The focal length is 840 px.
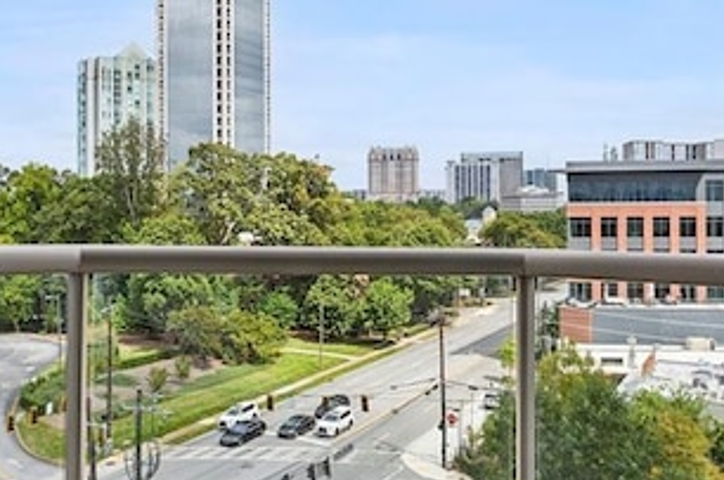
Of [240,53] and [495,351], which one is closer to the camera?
[495,351]

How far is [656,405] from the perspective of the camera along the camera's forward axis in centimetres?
288

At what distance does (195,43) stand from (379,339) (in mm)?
2447

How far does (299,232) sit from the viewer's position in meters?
3.98

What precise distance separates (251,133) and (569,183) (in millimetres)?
1837

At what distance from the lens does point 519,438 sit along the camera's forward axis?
3.12 m

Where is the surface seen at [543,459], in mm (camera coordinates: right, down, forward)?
(651, 793, 3082)

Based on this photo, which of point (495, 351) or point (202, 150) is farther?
point (202, 150)

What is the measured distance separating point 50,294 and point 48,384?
32 centimetres

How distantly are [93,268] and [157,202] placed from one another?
1.53m

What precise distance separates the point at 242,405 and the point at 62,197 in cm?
183

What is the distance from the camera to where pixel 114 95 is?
484cm

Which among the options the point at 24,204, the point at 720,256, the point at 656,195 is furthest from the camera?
the point at 24,204

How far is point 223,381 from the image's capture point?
3.07 metres

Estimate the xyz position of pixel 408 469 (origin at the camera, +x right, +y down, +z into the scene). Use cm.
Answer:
(17, 84, 311)

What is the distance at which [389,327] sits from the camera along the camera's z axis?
3.07 metres

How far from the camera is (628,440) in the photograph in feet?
9.58

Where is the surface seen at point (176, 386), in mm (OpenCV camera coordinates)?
(-679, 533, 3060)

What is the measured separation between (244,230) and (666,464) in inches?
86.2

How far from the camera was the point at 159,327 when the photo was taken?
9.95ft

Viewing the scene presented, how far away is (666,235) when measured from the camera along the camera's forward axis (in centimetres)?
308

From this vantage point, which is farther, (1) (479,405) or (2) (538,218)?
(2) (538,218)

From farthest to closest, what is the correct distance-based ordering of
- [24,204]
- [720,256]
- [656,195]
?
1. [24,204]
2. [656,195]
3. [720,256]
